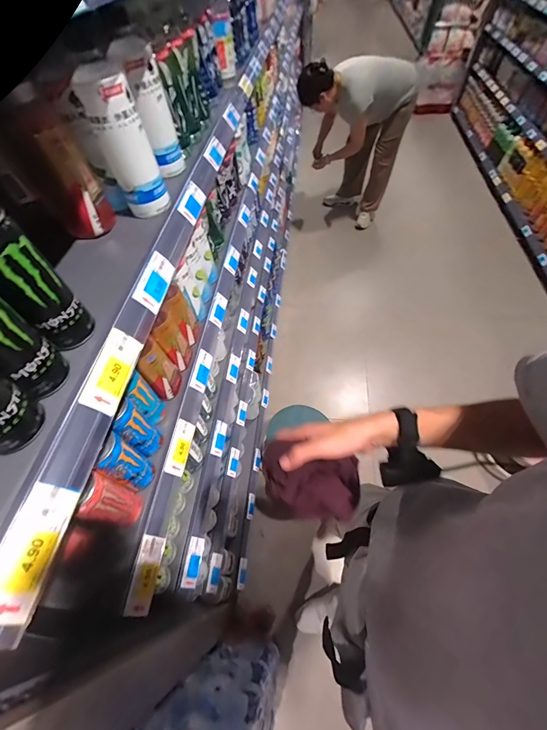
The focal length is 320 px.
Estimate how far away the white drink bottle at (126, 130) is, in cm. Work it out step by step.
Endpoints: (88, 63), (156, 216)
Real size ≈ 24.3 cm
Size in pixels = √((156 - 88)² + (216 - 63)²) = 167 px
Depth = focal length × real size / size in pixels = 320 × 24.3 / 167 = 46.6 cm
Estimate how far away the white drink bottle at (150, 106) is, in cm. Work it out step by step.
Endpoints: (122, 37), (183, 171)
Real size ≈ 25.3 cm
Size in pixels = √((183 - 122)² + (171 - 37)²) = 147 px
Depth = focal length × real size / size in pixels = 320 × 25.3 / 147 = 55.1 cm
